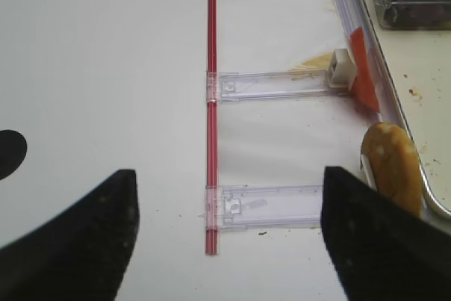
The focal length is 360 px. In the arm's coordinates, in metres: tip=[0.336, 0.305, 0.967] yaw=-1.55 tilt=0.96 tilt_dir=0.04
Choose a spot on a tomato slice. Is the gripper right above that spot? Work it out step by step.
Tomato slice: pixel (363, 78)
Spot straight below the gripper: (233, 289)
Error right in the image ≈ 0.127 m
Error up in the image ≈ 0.174 m
Image right, in the arm's axes = (cos(yaw), sin(yaw)) = (cos(-1.55), sin(-1.55)) = (0.021, -1.000)
Image up, in the arm's axes = (-sin(yaw), cos(yaw)) = (1.000, 0.021)
Move = error right * image right + error up * image up = 0.127 * (0.021, -1.000) + 0.174 * (1.000, 0.021) = (0.177, -0.123) m
New position = tip + move = (0.336, 0.305) + (0.177, -0.123) = (0.513, 0.182) m
Distance to move = sqrt(0.177^2 + (-0.123)^2) = 0.216 m
Lined up (within 0.02 m)? 0.216 >= 0.02, so no
